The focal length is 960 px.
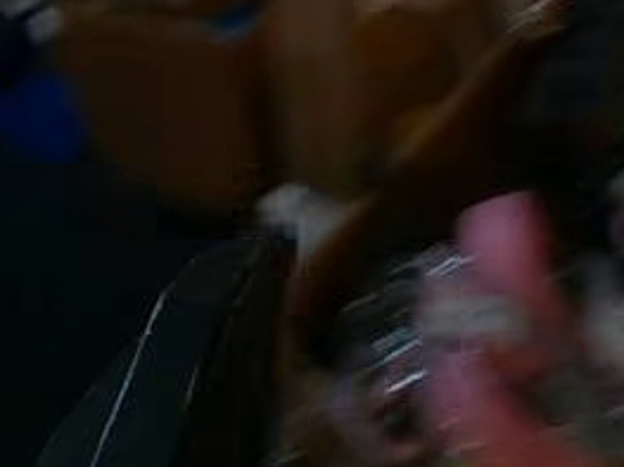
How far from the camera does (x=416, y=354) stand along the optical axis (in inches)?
22.20

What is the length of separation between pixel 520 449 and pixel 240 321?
46.9cm

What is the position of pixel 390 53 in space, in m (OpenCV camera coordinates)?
(0.073, -0.168, 0.898)

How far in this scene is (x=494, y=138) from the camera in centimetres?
76.8

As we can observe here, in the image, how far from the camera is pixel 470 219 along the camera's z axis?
0.64m

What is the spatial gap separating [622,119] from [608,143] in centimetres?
1.9

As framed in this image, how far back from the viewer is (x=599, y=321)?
0.60 metres

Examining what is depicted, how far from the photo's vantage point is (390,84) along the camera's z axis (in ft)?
2.99

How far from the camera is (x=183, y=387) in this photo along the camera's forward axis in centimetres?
8.1

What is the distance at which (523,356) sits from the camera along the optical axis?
568 mm

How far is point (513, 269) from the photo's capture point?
0.61 m

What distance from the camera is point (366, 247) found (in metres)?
0.71

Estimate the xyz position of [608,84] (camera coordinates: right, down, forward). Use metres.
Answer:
(0.206, -0.103, 0.648)

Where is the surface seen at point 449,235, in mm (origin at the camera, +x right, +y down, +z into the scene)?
(109, 2, 762)
